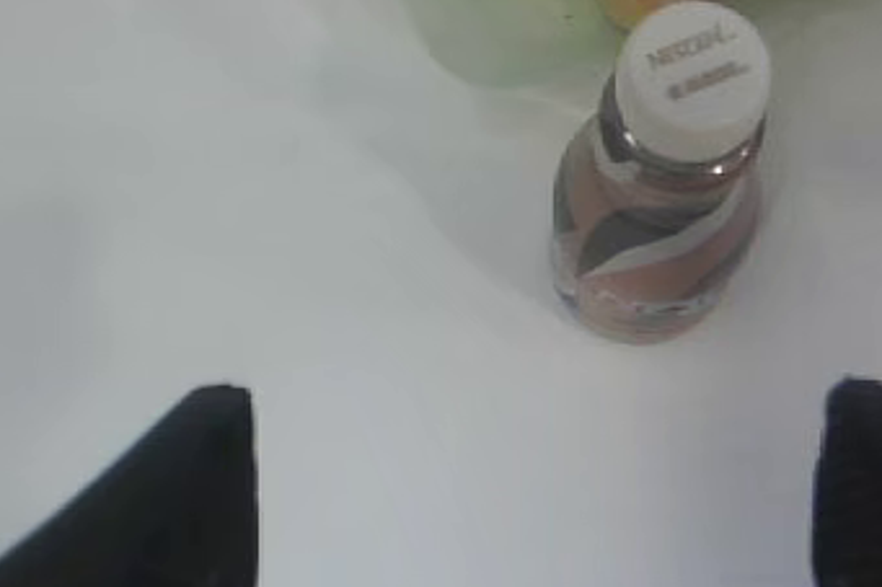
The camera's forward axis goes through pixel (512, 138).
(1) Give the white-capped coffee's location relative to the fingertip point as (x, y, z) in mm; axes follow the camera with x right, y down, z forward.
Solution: (32, -19, 168)
